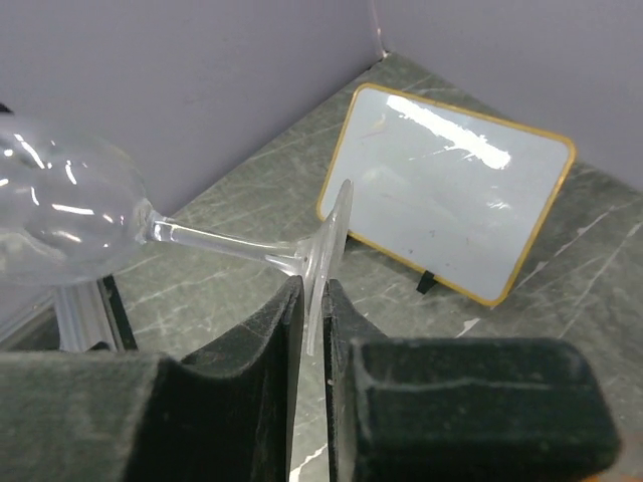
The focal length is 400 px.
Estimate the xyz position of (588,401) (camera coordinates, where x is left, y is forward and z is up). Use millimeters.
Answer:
(-22, 33, -14)

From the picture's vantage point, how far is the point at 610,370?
431 millimetres

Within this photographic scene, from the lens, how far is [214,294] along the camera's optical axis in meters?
0.640

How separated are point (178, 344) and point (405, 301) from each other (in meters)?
0.357

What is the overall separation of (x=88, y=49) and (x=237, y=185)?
0.305m

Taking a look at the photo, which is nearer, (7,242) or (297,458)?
(7,242)

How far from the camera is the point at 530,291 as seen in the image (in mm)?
495

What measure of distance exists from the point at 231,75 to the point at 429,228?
17.26 inches

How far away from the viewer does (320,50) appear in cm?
75.3

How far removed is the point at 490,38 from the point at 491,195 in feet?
0.840

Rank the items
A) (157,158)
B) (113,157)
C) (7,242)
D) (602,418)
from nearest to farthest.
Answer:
(602,418) → (7,242) → (113,157) → (157,158)

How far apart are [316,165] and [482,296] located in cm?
36.9

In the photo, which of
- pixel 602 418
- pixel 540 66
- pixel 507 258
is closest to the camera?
pixel 602 418

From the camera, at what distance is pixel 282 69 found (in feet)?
2.403

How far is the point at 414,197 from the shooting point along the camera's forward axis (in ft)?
1.729

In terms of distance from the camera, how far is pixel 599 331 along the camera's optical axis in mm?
452

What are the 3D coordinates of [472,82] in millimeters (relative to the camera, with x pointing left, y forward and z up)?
(-242, 662, 262)

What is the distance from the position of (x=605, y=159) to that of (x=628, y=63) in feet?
0.470

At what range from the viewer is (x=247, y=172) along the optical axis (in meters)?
0.754

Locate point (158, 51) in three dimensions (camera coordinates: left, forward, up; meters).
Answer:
(0.260, 0.596, 0.284)

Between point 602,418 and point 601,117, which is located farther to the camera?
point 601,117

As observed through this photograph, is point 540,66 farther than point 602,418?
Yes

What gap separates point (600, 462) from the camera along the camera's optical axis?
0.031 metres
